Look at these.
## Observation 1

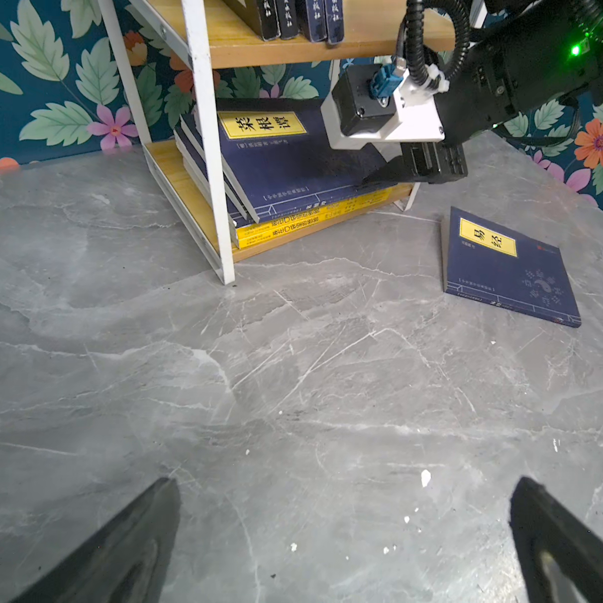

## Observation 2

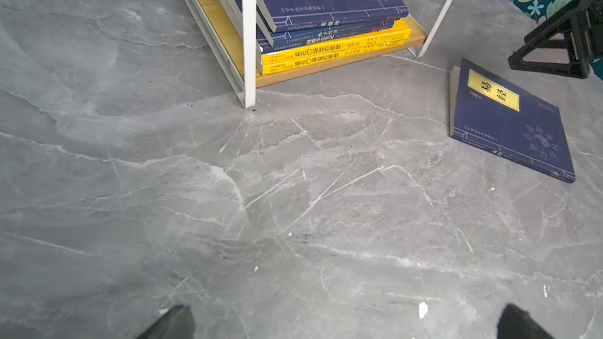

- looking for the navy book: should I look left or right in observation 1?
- right
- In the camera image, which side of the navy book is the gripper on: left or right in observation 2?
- left
